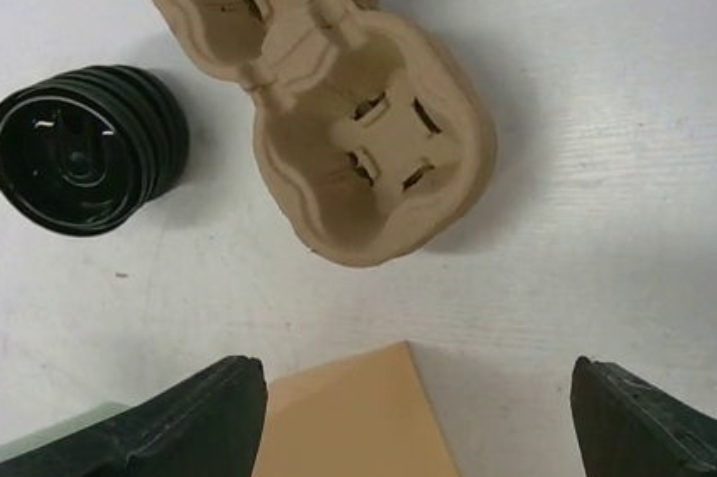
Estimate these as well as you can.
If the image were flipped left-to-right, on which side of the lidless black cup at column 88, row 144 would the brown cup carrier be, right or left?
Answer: left
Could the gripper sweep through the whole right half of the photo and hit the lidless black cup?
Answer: no
